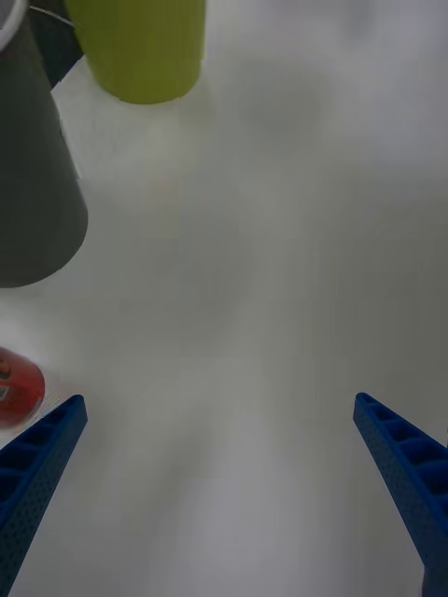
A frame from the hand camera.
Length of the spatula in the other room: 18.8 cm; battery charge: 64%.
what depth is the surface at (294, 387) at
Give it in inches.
Approximately 14.9 inches.
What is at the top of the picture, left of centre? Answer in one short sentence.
It is the lower part of a yellow-green, cup-like container.
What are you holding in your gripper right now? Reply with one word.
Nothing
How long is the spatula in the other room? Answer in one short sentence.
The spatula is 18.8 cm long.
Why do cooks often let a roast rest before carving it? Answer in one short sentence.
Resting helps the meat keep more of its juices when it is cut.
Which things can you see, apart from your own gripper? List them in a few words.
Grey container, yellow-green container, red object, pale surface
